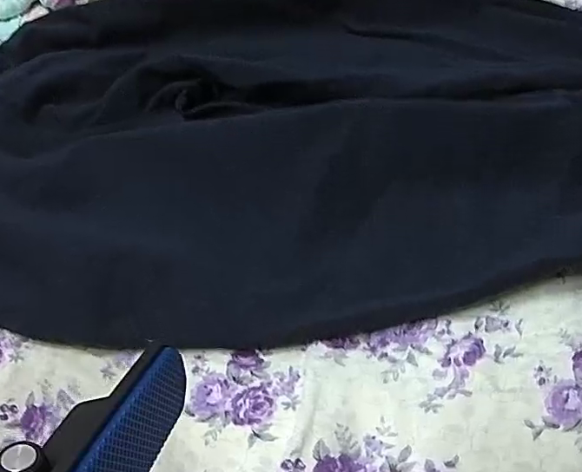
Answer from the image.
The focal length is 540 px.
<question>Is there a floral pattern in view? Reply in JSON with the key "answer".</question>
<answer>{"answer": "yes"}</answer>
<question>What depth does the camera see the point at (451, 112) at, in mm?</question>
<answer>306 mm.</answer>
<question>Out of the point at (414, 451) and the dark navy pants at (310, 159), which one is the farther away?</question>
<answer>The dark navy pants at (310, 159).</answer>
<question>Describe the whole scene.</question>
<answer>A large piece of dark navy fabric, which looks like a garment, is spread across a pale cloth printed with purple flowers and leaves. Its surface has some folds and a bunched spot toward the upper left. A blue and black gripper finger reaches in from the lower left corner.</answer>
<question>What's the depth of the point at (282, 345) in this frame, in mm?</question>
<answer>242 mm.</answer>
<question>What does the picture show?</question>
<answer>A dark navy garment lies on a pale floral cloth, with a blue and black gripper finger at the lower left.</answer>
